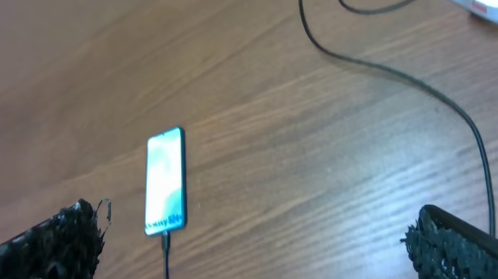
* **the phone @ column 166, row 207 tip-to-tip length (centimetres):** 15.6
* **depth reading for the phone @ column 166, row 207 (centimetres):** 47.8
